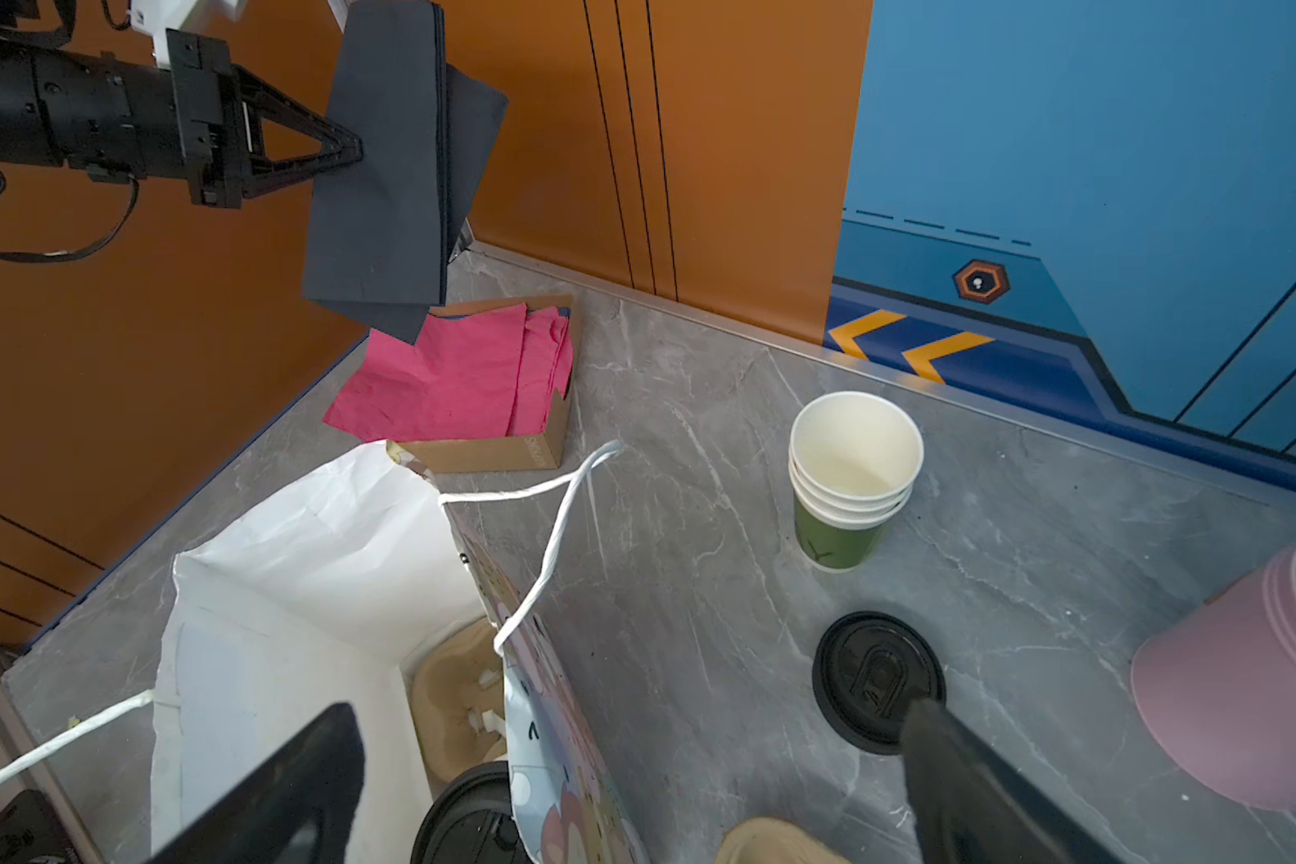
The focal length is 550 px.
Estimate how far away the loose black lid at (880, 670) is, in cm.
39.3
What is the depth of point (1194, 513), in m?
0.468
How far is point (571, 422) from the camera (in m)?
0.634
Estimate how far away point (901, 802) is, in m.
0.382
